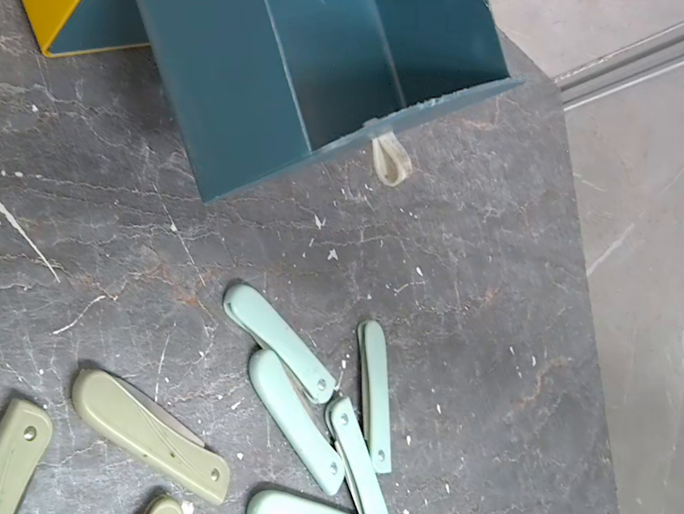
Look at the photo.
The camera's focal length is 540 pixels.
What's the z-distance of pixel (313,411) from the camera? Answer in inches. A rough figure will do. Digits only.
14
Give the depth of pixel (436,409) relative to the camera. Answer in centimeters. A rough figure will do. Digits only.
46
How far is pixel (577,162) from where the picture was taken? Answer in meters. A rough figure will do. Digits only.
0.89
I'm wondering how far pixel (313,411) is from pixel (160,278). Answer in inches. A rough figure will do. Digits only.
5
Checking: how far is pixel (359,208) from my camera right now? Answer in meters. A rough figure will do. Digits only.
0.44
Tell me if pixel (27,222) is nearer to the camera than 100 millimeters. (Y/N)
N
